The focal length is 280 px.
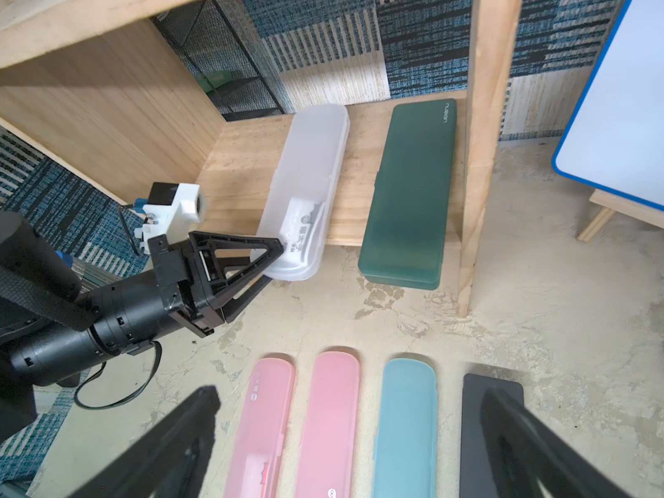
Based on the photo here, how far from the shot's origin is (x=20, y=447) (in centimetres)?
59.2

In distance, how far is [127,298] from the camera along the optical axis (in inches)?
9.31

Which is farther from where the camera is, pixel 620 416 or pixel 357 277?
pixel 357 277

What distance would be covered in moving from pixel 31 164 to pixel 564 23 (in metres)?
0.96

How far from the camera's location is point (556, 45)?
1.343 ft

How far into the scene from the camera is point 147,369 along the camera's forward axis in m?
0.58

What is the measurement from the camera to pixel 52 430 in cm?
63.3

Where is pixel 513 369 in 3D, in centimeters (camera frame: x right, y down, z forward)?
(24.5, 15.1, 36.5)

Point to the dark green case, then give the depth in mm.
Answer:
(413, 194), 262 mm

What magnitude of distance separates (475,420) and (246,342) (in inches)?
15.25

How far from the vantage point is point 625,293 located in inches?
14.02

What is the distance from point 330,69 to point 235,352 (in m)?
0.54

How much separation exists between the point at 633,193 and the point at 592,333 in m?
0.17

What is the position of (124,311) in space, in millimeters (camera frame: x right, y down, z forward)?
(-164, 46, 234)

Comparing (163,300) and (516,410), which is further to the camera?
(163,300)

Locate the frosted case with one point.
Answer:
(312,172)

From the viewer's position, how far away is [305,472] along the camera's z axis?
1.308 feet

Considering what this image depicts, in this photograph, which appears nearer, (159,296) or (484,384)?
(159,296)

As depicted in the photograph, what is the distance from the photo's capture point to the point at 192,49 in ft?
1.87
